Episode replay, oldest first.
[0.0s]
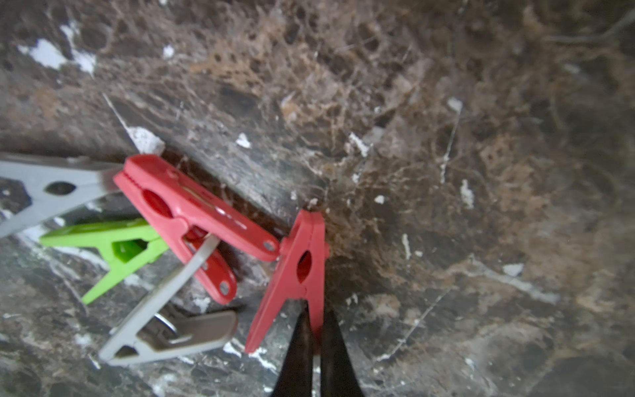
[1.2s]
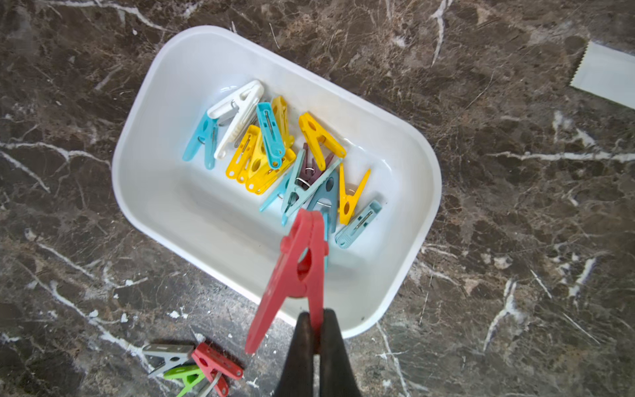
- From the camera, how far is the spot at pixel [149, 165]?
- 20.6 centimetres
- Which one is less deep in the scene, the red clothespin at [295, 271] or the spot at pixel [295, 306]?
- the red clothespin at [295, 271]
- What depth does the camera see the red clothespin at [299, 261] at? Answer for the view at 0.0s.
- 8.0 centimetres
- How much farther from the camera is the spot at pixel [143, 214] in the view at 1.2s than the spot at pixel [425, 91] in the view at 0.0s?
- 11.6 centimetres
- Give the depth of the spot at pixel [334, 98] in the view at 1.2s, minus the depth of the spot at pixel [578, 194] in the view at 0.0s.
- 9.3 centimetres
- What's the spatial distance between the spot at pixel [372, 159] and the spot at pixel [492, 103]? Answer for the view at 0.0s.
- 4.0 centimetres
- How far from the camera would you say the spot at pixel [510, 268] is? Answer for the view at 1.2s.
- 21.4 centimetres
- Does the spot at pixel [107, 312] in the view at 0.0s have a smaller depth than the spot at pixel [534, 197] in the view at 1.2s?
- yes
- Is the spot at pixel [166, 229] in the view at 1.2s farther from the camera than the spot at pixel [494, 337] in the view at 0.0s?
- yes
